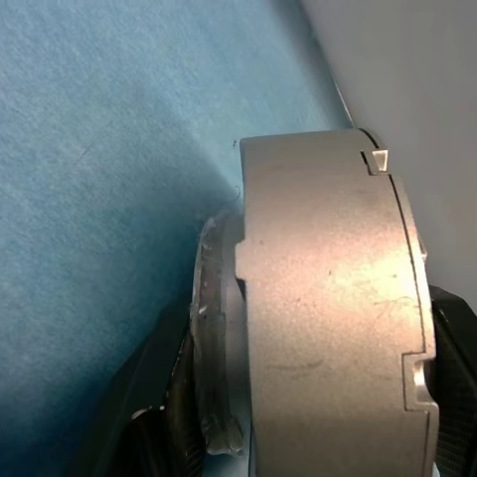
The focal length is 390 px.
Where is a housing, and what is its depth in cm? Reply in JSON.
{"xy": [330, 307], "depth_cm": 6.4}
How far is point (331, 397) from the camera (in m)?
0.061
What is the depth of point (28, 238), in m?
0.078
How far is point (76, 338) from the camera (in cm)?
8.1
